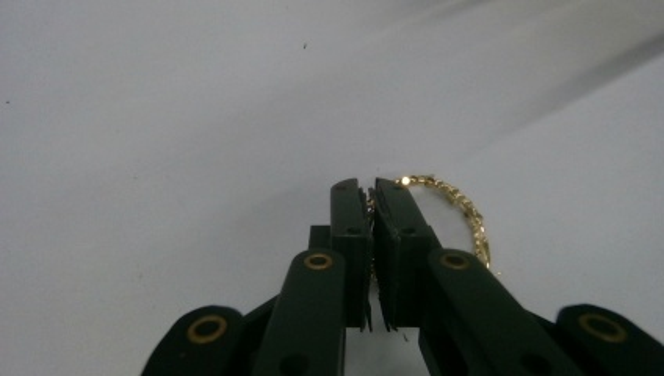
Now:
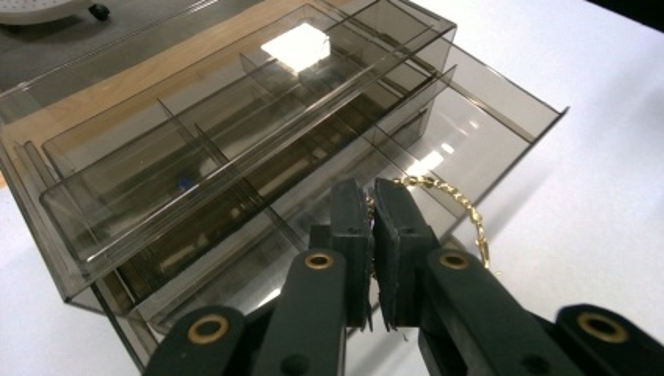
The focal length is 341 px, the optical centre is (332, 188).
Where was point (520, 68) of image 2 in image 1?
out of view
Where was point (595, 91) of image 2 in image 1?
out of view
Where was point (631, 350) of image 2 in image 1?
on the gripper
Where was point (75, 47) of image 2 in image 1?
out of view
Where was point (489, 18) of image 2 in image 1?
out of view
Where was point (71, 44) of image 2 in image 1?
out of view
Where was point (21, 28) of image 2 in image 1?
out of view
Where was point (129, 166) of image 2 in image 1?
out of view
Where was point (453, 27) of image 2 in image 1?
out of view
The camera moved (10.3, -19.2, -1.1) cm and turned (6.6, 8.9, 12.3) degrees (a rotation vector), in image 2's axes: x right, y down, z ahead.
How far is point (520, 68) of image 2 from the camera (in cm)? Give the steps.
In image 1: out of view, so can't triangulate
Estimated depth: about 33.4 cm
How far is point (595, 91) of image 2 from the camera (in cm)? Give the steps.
In image 1: out of view, so can't triangulate
Estimated depth: about 31.5 cm
